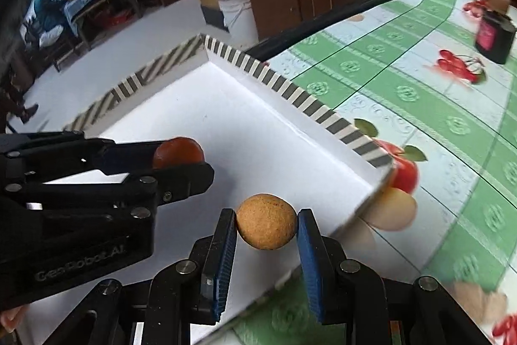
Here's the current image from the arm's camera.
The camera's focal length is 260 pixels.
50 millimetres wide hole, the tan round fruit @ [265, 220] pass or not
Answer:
yes
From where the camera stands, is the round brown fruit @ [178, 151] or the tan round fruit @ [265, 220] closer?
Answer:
tan round fruit
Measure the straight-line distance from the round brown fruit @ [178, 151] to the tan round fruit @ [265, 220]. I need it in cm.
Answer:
7.5
